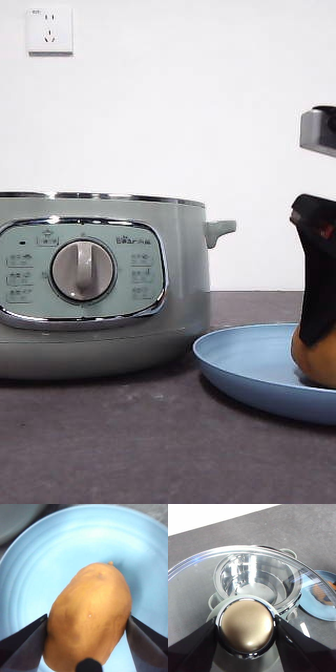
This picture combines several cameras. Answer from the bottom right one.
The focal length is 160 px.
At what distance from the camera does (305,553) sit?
68.4cm

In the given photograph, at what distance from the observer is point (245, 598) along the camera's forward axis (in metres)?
0.12

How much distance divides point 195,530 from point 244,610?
80.0 cm

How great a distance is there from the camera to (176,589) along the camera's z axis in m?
0.57

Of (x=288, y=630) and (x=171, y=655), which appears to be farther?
(x=288, y=630)

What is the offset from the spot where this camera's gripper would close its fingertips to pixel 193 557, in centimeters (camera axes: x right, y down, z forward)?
(-5.9, -6.1, 4.0)

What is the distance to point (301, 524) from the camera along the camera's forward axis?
2.671 feet

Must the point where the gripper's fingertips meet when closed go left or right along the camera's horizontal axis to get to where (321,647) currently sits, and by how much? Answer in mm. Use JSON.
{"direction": "right", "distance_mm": 40}

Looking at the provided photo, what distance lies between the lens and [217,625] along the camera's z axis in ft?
0.37

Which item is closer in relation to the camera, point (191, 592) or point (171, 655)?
point (171, 655)

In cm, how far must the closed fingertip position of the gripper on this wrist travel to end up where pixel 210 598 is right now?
29.9

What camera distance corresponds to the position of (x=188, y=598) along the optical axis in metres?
0.54

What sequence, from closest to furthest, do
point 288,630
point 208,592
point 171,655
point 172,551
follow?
point 171,655
point 288,630
point 208,592
point 172,551

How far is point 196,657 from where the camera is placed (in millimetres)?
83

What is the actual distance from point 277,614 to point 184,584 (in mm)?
529

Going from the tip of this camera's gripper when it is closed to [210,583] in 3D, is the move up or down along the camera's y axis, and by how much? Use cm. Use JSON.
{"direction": "up", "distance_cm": 4.2}

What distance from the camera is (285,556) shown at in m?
0.19

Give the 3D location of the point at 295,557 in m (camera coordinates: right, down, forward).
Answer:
(0.136, -0.096, 0.506)

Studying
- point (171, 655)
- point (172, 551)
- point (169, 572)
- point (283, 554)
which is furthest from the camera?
point (172, 551)

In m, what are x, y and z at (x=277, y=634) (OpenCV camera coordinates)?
(0.018, 0.033, 0.114)

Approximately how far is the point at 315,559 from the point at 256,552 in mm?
540

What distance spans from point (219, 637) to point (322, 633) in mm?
439

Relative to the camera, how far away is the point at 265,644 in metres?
0.10

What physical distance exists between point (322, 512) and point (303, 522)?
0.16 meters

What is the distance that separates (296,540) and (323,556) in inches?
5.51

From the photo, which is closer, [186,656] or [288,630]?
[186,656]

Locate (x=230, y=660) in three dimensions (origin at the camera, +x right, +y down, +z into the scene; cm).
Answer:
(-1.5, 5.2, 11.4)
